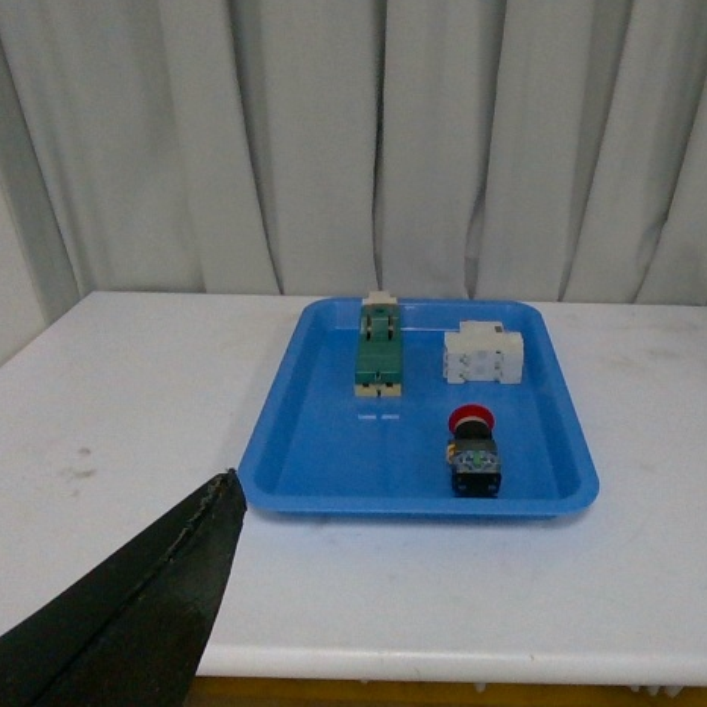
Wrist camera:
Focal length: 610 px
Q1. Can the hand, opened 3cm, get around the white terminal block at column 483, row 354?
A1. no

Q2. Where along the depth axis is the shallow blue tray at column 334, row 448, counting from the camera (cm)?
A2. 51.0cm

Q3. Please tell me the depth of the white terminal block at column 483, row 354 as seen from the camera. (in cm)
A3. 58.1cm

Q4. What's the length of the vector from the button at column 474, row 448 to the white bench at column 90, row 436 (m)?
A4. 0.330m

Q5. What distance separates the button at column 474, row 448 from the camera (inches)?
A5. 18.2in

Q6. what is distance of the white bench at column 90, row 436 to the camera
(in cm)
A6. 51.8cm

